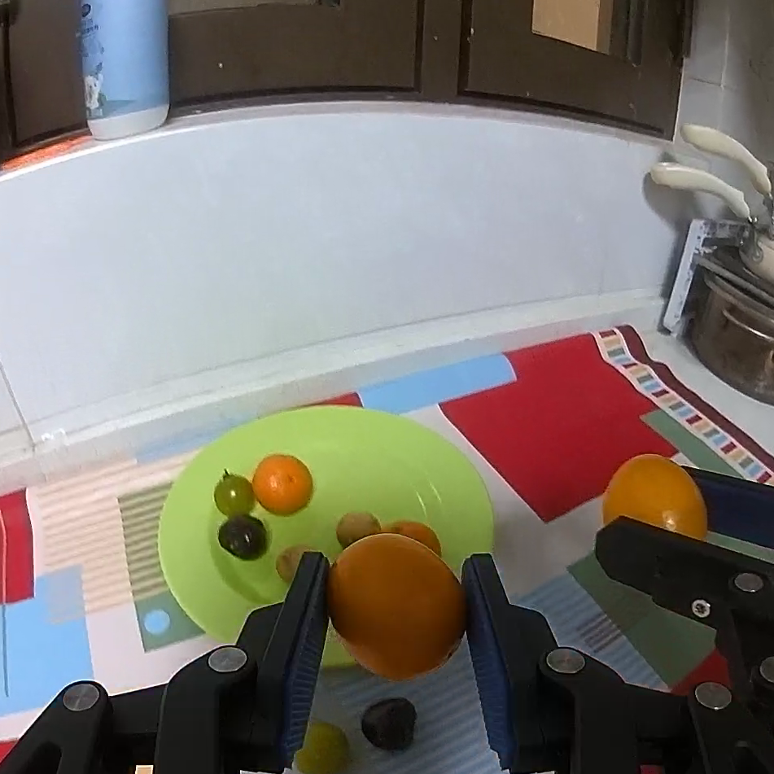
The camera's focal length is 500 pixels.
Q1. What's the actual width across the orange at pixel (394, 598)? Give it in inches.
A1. 1.1 in

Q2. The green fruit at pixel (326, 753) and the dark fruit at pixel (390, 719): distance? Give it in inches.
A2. 1.4 in

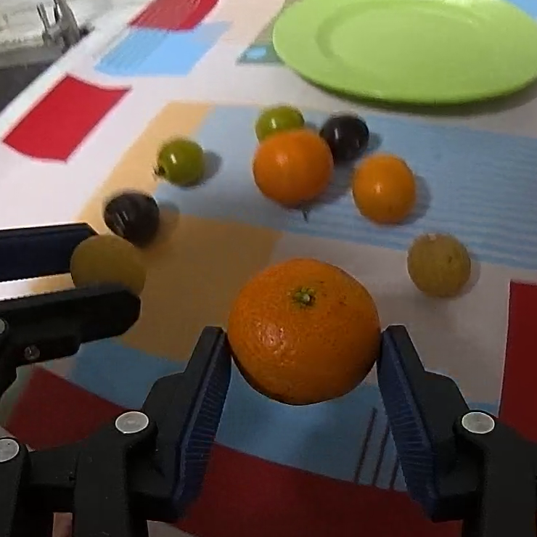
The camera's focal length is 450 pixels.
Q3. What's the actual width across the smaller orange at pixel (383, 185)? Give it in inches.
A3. 1.2 in

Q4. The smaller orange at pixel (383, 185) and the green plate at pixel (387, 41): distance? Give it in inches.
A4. 7.3 in

